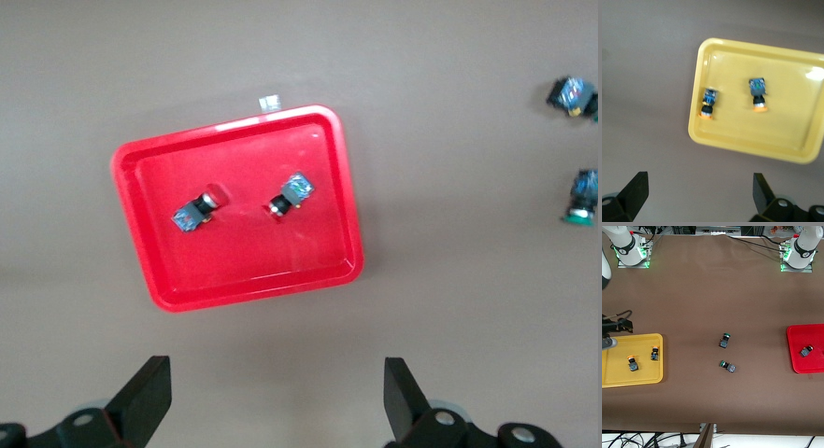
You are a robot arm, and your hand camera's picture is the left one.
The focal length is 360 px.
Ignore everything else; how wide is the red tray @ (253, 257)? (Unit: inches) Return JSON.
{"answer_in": 13.2}
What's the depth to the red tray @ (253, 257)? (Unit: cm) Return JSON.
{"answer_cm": 57.3}
